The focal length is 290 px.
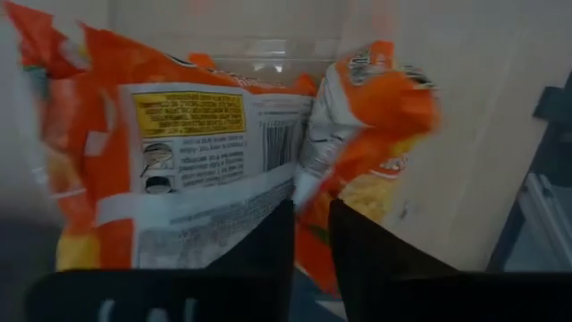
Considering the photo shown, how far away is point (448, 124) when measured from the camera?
0.778 ft

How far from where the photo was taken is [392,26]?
0.674ft

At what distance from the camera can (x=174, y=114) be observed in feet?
0.298

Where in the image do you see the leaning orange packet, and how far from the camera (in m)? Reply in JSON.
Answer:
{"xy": [308, 183], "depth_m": 0.133}

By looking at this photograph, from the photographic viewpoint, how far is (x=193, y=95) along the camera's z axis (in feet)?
0.307

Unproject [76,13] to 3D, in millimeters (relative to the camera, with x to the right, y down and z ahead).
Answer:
(-123, -87, 167)

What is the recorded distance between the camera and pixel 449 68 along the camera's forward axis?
224 mm

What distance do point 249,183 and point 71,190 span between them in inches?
2.34

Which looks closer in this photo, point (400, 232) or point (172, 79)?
point (172, 79)

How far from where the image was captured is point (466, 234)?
27.3 centimetres

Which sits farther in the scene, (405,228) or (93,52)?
(405,228)

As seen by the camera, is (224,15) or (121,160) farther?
(224,15)

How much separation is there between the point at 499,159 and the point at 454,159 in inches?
1.89

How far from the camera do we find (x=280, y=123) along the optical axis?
0.128 meters

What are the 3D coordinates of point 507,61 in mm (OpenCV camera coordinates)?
(178, -83, 233)

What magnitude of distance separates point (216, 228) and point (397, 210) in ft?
0.614

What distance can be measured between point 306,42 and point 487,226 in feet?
0.797

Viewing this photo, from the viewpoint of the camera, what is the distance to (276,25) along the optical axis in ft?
0.624
